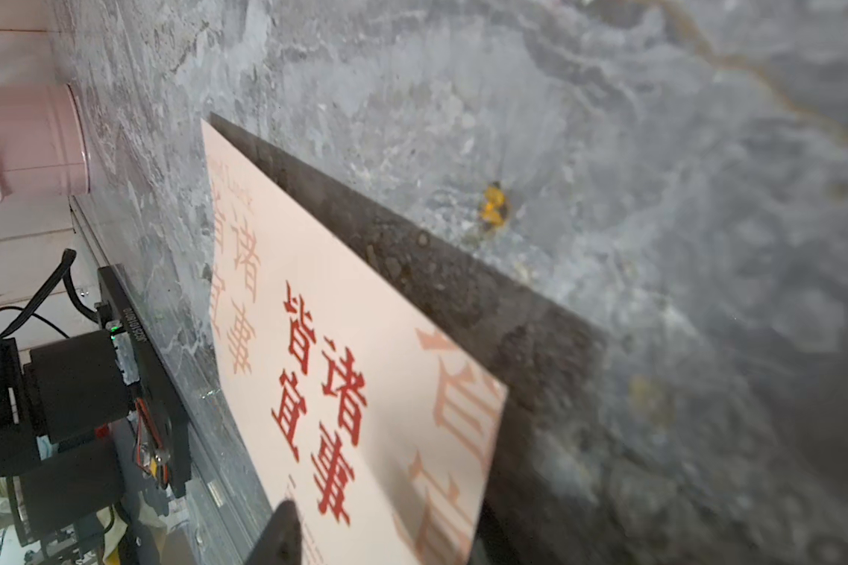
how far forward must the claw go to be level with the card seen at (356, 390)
2.0cm.
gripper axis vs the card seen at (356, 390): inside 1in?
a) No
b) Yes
b)
